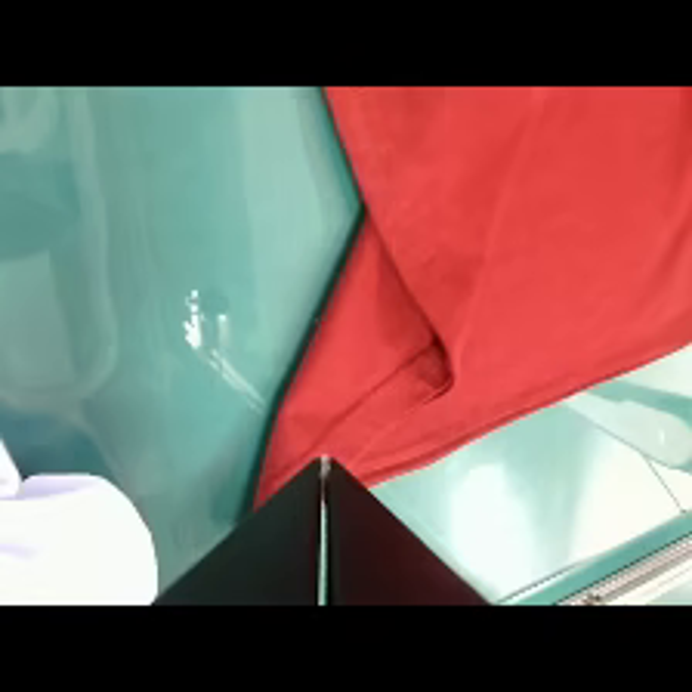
The depth of the surface at (372, 319) is 32 cm.
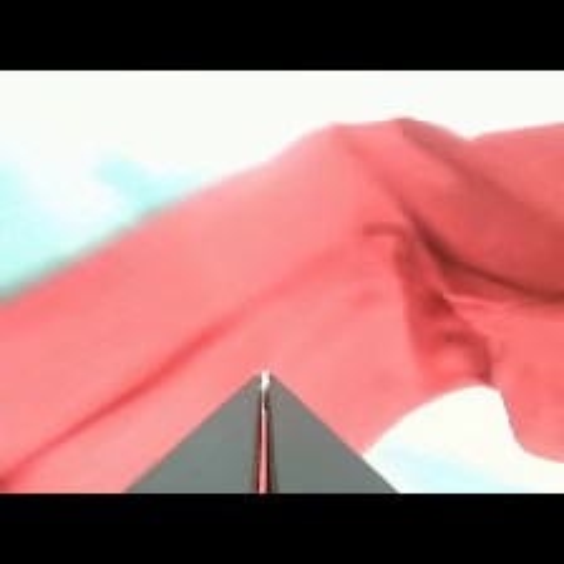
The depth of the surface at (114, 336) is 28 cm.
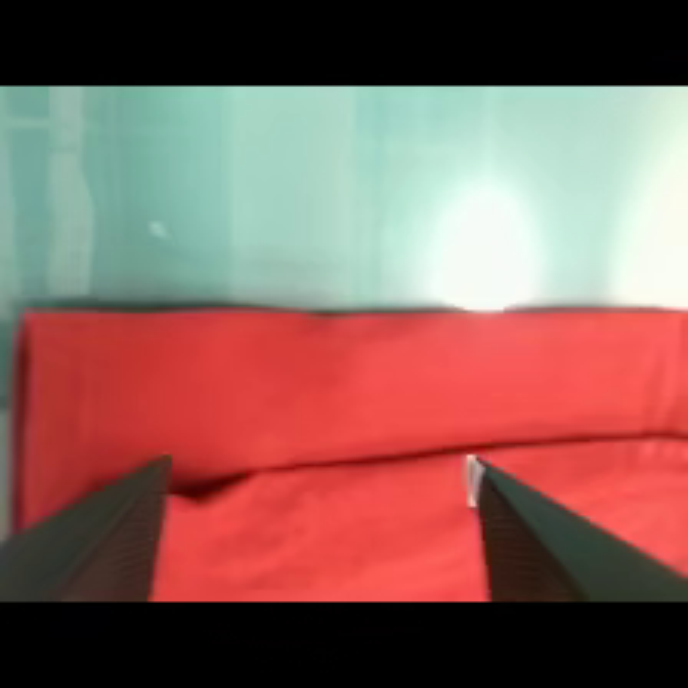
The depth of the surface at (542, 357) is 36 cm.
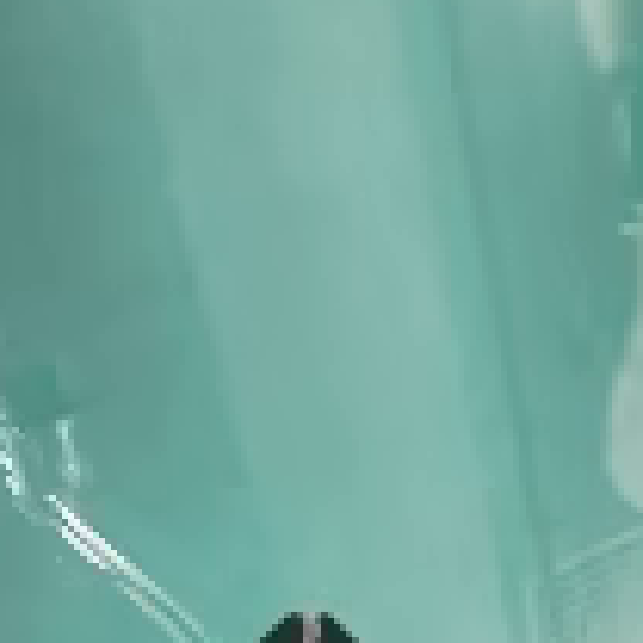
The depth of the surface at (497, 126) is 34 cm.
